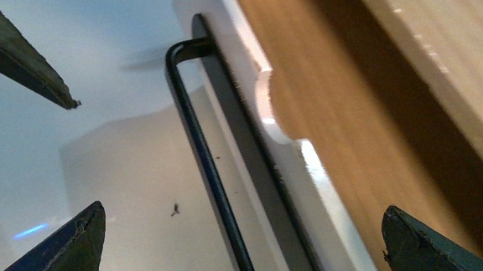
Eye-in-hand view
How far must the arm move sideways so the gripper is aligned with the drawer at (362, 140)? Use millimeters. Roughly is fine. From here, 101 millimetres to the right.
Distance the end effector must still advance to come level with the drawer? Use millimeters. Roughly is fine. Around 137 millimetres to go.
